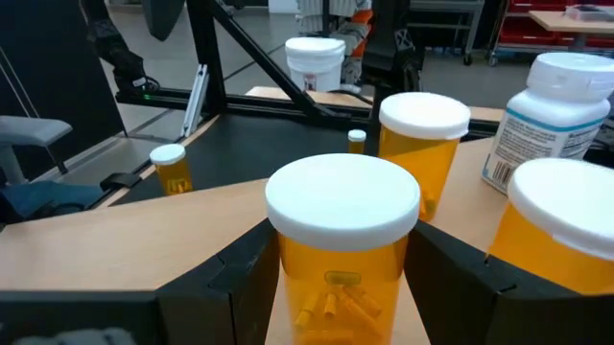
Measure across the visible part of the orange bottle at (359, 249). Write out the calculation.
Actual size ≈ 3.6 cm
Edge pixels: (280, 249), (405, 249)
Apparent size = 405 − 280 = 125 px
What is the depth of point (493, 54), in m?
3.362
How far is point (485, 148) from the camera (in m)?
0.260
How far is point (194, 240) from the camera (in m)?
0.180
